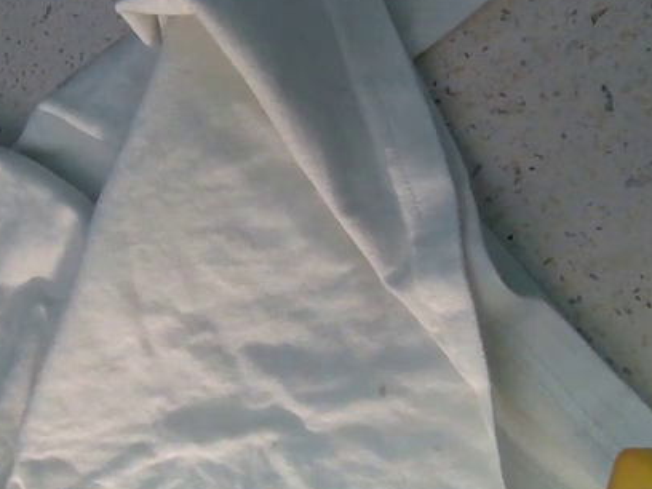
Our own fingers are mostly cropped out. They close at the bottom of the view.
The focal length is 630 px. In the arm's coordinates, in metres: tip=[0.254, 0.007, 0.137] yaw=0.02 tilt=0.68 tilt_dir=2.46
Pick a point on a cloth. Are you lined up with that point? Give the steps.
Cloth: pixel (253, 389)
Spot straight below the gripper: (499, 343)
Gap right in the image: about -0.097 m
Gap up in the image: about -0.028 m
Image right, in the arm's axes = (cos(yaw), sin(yaw)) = (cos(0.02), sin(0.02)) = (1.000, 0.020)
Image up, in the arm's axes = (-sin(yaw), cos(yaw)) = (-0.020, 1.000)
Move = gap right * image right + gap up * image up = -0.097 * (1.000, 0.020) + (-0.028) * (-0.020, 1.000) = (-0.096, -0.030) m
Target = tip + move = (0.254, 0.007) + (-0.096, -0.030) = (0.158, -0.023) m
Distance to move = sqrt((-0.096)^2 + (-0.030)^2) = 0.101 m
Lined up (within 0.02 m)? 0.101 >= 0.02, so no
